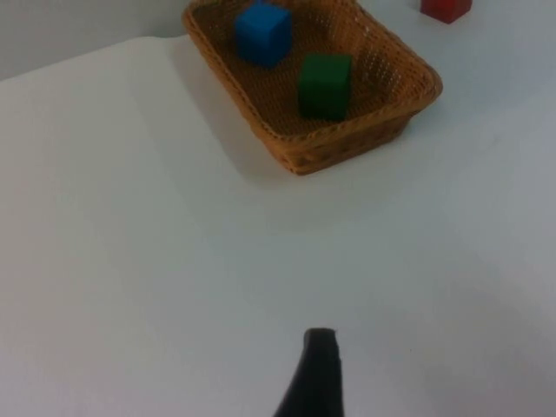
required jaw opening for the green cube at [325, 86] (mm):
54
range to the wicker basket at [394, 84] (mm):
583
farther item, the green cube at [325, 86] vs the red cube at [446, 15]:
red cube
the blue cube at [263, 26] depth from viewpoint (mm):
615
